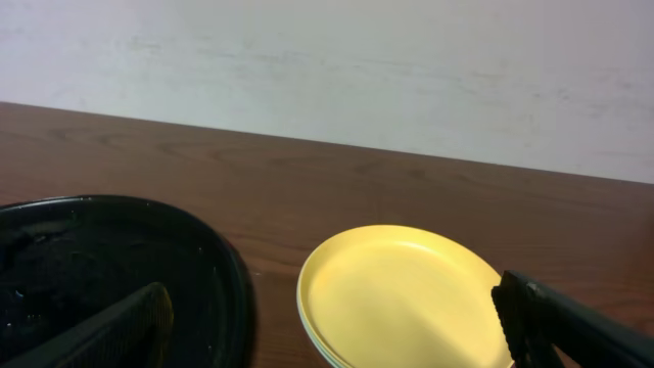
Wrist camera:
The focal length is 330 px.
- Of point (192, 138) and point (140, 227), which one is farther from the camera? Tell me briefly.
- It would be point (192, 138).
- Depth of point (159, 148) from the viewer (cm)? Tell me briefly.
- 54.1cm from the camera.
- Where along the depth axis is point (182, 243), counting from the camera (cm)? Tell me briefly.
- It's about 34.4cm away.
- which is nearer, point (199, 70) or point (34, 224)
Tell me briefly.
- Point (34, 224), it seems.
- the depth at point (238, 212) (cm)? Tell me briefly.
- Its depth is about 41.3cm.
